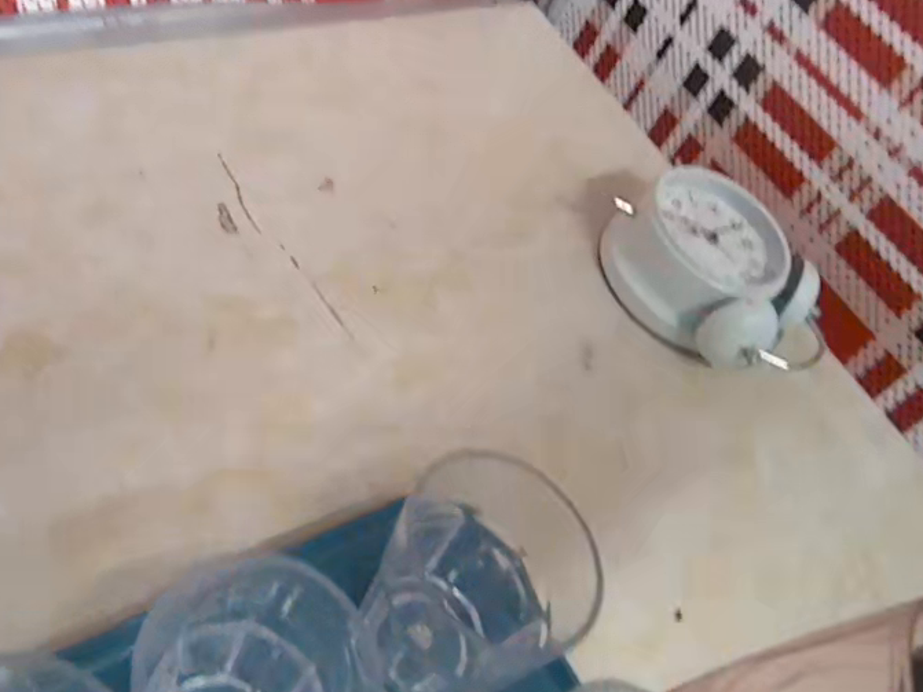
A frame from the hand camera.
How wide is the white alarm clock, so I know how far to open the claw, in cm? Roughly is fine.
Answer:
11 centimeters
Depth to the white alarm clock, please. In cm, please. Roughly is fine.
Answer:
Close to 58 centimeters.
